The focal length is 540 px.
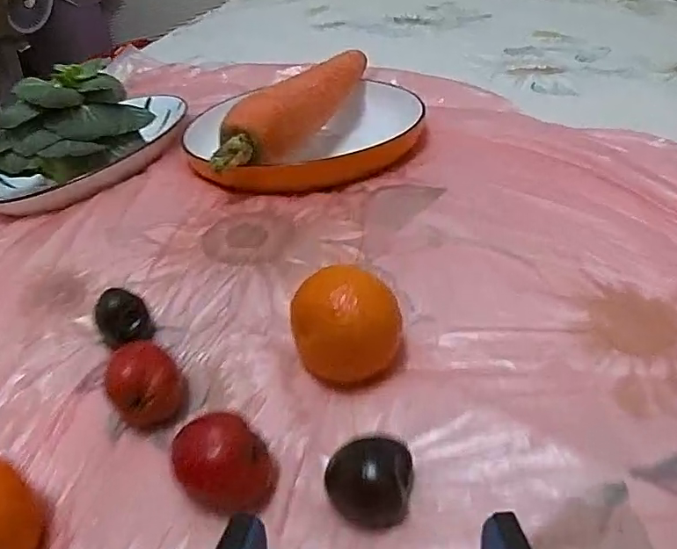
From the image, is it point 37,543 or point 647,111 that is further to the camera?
point 647,111

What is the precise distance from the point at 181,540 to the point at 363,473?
0.07 m

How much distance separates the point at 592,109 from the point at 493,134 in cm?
11.5

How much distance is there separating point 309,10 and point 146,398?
733mm

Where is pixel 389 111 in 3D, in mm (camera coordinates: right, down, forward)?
(35, -122, 388)

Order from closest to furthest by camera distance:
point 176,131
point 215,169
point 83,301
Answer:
point 83,301 < point 215,169 < point 176,131

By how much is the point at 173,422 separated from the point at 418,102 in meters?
0.28

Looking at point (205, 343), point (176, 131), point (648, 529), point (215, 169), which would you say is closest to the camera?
point (648, 529)

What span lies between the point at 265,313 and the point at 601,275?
0.513ft

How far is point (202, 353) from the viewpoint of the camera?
22.0 centimetres

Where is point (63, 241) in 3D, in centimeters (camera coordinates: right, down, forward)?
(-16.6, -2.7, 30.1)

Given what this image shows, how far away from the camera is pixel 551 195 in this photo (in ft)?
0.95

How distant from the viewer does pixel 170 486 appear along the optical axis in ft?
0.57

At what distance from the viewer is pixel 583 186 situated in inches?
11.55

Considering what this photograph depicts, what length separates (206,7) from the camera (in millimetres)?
1840

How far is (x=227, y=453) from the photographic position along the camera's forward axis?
0.513 ft

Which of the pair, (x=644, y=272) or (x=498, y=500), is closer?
(x=498, y=500)

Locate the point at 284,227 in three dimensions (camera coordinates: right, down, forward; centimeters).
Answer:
(-2.9, -2.6, 28.9)

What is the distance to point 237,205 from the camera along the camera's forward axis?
314mm

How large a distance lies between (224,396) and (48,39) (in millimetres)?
2015

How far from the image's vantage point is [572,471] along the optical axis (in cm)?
15.8

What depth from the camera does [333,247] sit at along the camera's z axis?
0.27m

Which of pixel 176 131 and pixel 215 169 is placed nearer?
pixel 215 169
